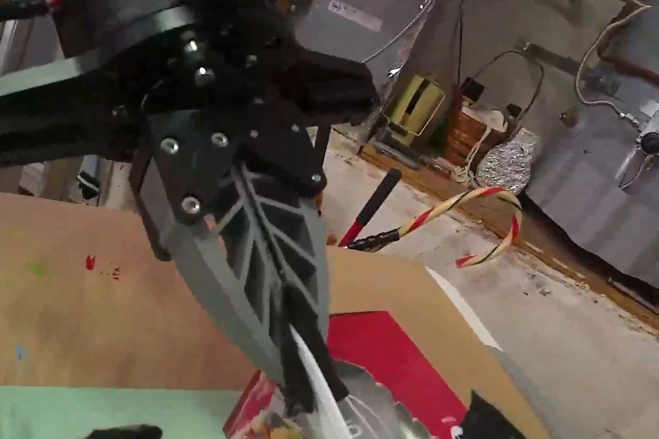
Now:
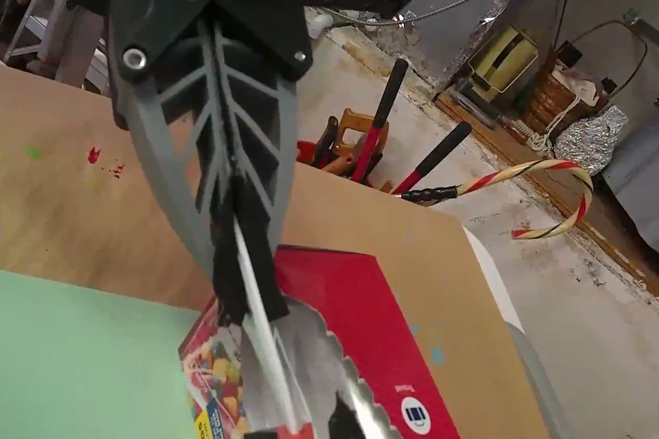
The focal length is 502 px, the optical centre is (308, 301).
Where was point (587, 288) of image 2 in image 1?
[536, 299]
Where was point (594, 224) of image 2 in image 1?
[528, 239]
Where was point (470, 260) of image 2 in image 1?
[441, 296]
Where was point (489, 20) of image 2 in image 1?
[395, 72]
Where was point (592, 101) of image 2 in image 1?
[502, 128]
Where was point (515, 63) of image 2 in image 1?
[426, 106]
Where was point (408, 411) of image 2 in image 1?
[457, 438]
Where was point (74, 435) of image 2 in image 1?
out of view
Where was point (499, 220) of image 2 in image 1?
[441, 252]
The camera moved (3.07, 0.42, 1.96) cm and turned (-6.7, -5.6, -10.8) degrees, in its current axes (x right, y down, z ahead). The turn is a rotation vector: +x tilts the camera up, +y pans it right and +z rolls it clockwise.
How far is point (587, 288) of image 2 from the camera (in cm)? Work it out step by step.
In image 1: (536, 299)
Lens distortion: too large to triangulate
Depth by eye ≈ 125.9 cm
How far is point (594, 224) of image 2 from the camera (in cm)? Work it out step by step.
In image 1: (528, 239)
Lens distortion: too large to triangulate
Depth by eye ≈ 122.6 cm
